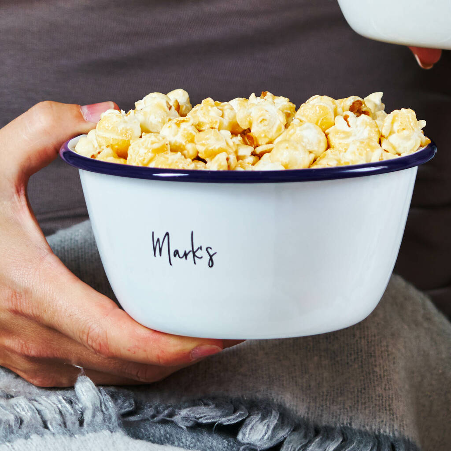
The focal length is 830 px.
### Which is the far one, the surface at (94, 326) or the white enamel bowl near (249, 243)?
surface at (94, 326)

### Please report the distance between the lens and the navy blue bowl rim. Measure in mm. Leave out the unit.
328

### By what amount is the surface at (372, 30) deeper than the surface at (219, 229) in mm? Leave out the unit.
97

### what depth is the surface at (133, 226) at
Measure in mm. Leave out the unit.
358

### Measure how far the surface at (372, 30) and the navy blue bowl rim near (246, 176) are from each other. Measure in mm. Leave out the unit.
157

